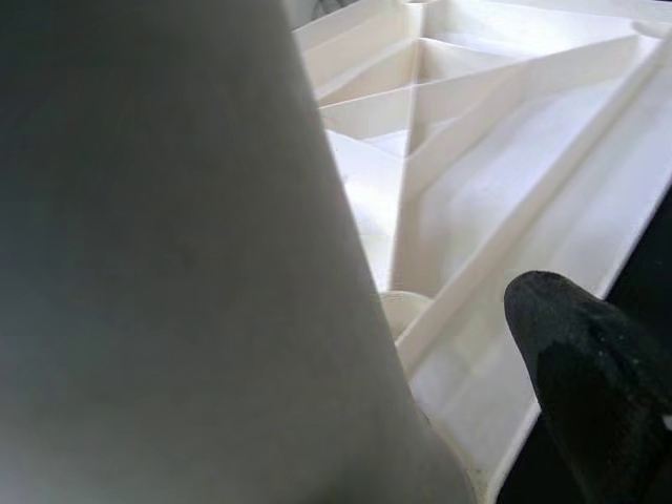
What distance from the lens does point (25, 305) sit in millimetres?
104

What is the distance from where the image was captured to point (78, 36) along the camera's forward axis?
8.4 centimetres

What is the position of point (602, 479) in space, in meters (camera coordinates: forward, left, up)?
(0.070, -0.044, -0.038)

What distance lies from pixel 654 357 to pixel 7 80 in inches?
5.03

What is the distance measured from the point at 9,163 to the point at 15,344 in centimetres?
4.5

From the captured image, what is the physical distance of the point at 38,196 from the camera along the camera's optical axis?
9.9cm

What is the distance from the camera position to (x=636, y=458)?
62 mm

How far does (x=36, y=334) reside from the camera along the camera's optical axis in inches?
4.14

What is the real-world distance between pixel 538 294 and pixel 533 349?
1.1 centimetres

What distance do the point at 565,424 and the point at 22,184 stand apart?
126 millimetres

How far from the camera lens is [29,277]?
10.2 centimetres

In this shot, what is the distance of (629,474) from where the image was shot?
6.4cm

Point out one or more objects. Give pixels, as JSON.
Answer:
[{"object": "leg", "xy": [180, 264]}]

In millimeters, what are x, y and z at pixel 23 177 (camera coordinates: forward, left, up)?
(98, 73, 17)

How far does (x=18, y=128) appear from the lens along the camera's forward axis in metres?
0.10
